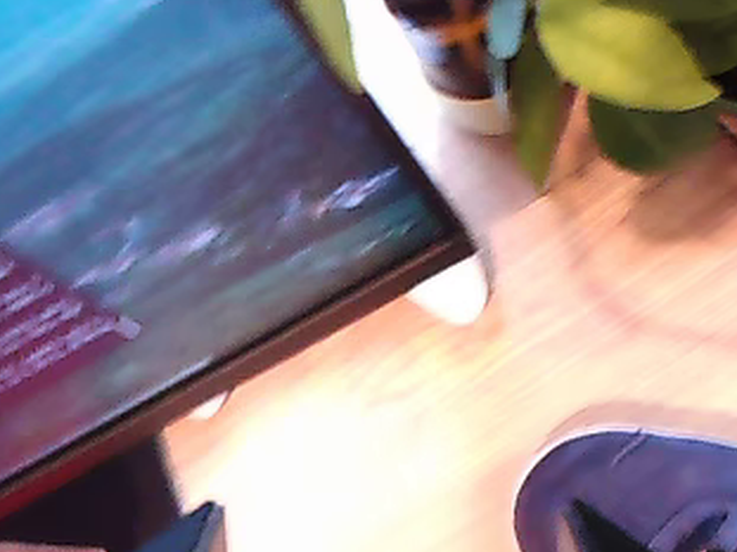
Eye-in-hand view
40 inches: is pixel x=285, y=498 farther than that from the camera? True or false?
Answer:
False.
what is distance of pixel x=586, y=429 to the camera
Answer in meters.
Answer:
It's 0.44 meters away.
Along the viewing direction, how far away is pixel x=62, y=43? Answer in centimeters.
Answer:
Its depth is about 24 centimeters.
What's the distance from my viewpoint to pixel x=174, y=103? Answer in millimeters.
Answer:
The camera is 261 millimeters from pixel x=174, y=103.
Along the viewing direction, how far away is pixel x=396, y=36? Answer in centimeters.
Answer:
Depth: 53 centimeters.
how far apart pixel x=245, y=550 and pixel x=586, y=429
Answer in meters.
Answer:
approx 0.16 meters
